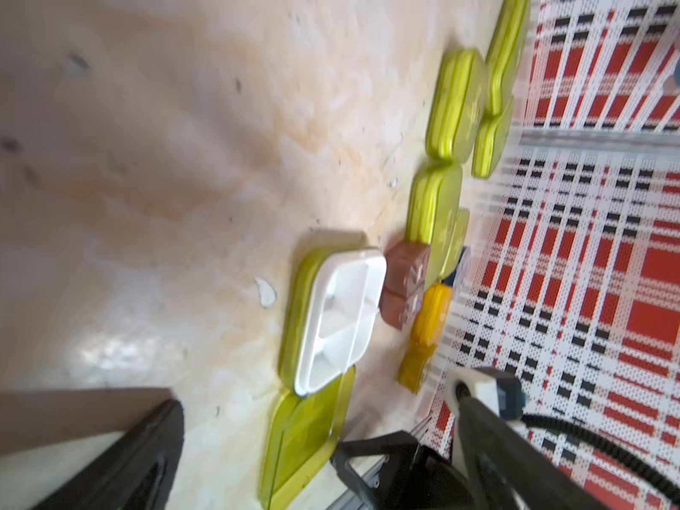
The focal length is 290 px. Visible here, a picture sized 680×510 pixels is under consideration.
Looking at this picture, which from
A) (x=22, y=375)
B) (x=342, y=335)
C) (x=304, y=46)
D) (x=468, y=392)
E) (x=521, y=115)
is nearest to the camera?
(x=22, y=375)

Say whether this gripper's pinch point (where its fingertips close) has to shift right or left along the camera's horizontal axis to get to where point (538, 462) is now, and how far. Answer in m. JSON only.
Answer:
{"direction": "right", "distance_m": 0.053}

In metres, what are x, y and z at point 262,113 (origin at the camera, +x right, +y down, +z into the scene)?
(-0.026, -0.043, 0.092)

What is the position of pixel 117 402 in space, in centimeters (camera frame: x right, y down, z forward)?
(-6.3, 3.9, 7.6)

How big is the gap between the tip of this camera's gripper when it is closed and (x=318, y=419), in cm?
9.1

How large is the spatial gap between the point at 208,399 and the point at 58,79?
0.10m

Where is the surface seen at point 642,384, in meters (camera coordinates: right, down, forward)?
(0.607, 0.245, 0.629)

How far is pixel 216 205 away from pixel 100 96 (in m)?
0.04

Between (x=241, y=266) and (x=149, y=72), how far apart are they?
5.9 centimetres

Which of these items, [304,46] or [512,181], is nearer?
[304,46]

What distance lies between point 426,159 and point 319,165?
0.445 feet

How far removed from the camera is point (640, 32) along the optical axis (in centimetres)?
54.9

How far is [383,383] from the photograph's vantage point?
0.994 feet

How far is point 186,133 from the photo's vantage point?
7.3 centimetres

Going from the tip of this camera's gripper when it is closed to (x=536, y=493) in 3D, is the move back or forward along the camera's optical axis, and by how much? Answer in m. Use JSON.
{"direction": "back", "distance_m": 0.030}

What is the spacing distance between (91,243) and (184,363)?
4.7 cm

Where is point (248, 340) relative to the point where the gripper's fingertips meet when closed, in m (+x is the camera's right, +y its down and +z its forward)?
(-0.030, -0.017, 0.019)

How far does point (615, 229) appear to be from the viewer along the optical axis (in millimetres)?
716

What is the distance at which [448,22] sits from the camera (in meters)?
0.20

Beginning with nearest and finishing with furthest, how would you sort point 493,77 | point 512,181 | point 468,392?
point 468,392 → point 493,77 → point 512,181

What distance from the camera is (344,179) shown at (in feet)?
0.47

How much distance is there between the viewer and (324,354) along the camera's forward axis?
152mm

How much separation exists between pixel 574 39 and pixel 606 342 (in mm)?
592

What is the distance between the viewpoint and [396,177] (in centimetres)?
19.1

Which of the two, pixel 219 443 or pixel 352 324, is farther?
pixel 352 324

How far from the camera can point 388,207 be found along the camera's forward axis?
0.20 m

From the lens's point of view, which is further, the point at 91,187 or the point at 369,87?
the point at 369,87
